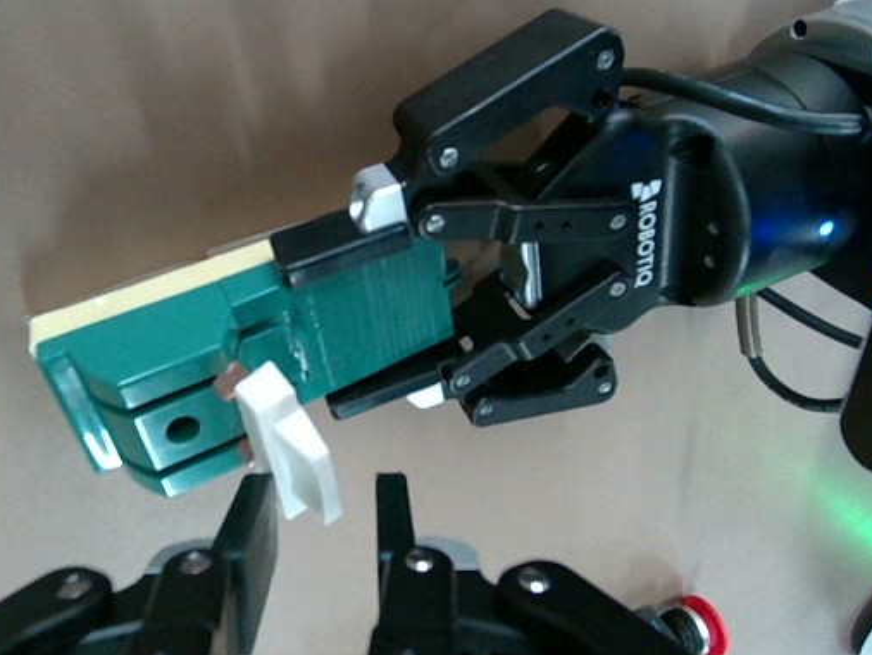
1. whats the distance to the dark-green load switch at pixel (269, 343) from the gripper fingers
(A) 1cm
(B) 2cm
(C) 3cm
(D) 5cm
D
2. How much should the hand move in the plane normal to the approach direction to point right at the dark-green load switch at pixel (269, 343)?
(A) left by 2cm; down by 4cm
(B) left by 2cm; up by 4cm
B
